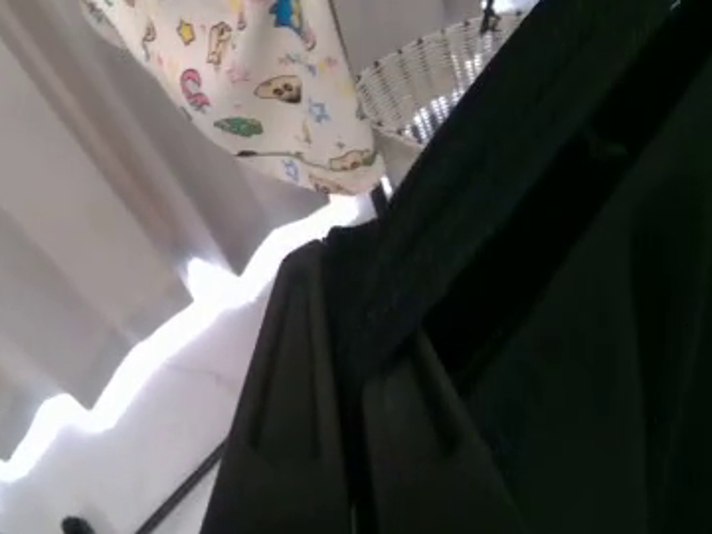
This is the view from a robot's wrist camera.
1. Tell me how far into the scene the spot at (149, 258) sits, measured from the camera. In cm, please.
125.8 centimeters
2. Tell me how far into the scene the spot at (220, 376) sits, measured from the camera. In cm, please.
122.4 centimeters
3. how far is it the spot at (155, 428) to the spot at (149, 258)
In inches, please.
13.2 inches
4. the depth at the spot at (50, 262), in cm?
108.6 centimeters
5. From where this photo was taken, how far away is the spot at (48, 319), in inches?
44.7 inches
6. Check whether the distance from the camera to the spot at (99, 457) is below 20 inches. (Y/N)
N
